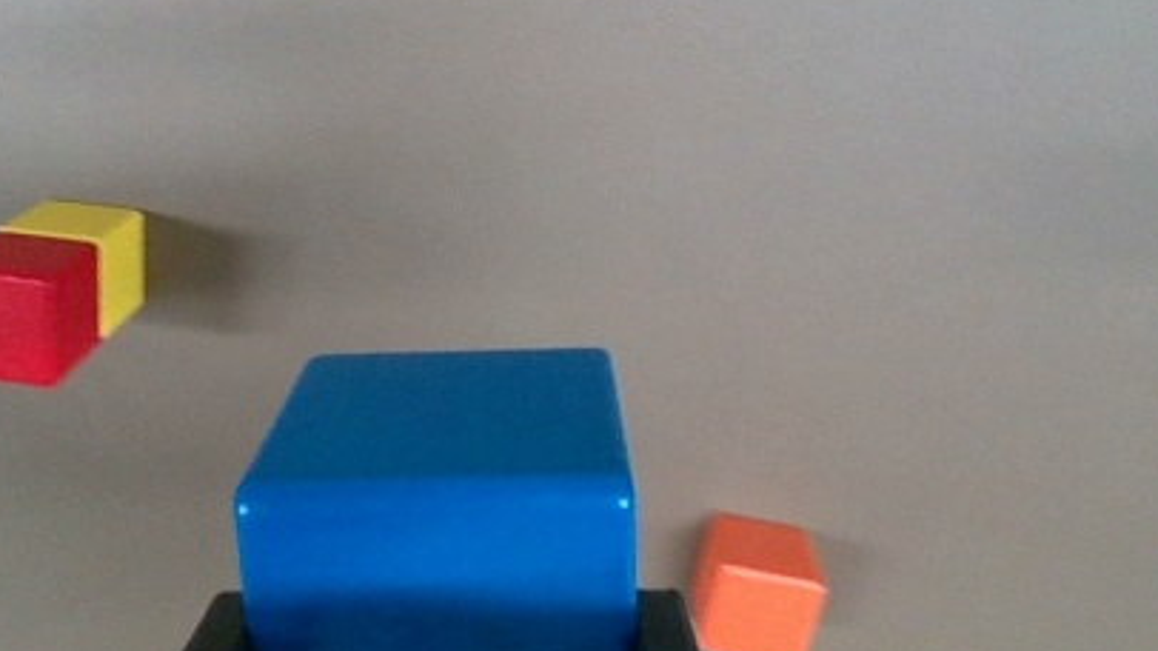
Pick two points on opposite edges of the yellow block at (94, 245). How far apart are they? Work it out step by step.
Physical size ≈ 6.3 cm
Edge pixels: (51, 200), (143, 297)
Size in pixels = √((143 − 51)² + (297 − 200)²) = 134 px
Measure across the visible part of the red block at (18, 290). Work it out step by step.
Physical size ≈ 6.4 cm
Edge pixels: (18, 235), (18, 381)
Size in pixels = 381 − 235 = 146 px
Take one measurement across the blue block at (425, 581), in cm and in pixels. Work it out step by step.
Physical size ≈ 4.8 cm
Edge pixels: (245, 584), (635, 578)
Size in pixels = √((635 − 245)² + (584 − 578)²) = 390 px
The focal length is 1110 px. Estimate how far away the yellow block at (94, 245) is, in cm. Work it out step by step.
Depth = focal length × physical size / size in pixels = 1110 × 6.3 / 134 = 52.2 cm
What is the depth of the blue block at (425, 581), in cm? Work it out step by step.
Depth = focal length × physical size / size in pixels = 1110 × 4.8 / 390 = 13.7 cm
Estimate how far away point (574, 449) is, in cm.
14.2
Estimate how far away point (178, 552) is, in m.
0.592
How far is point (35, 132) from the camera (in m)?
0.525
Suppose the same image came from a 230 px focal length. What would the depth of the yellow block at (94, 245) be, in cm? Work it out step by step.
Depth = focal length × physical size / size in pixels = 230 × 6.3 / 134 = 10.8 cm
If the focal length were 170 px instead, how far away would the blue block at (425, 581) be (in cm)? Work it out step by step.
Depth = focal length × physical size / size in pixels = 170 × 4.8 / 390 = 2.1 cm
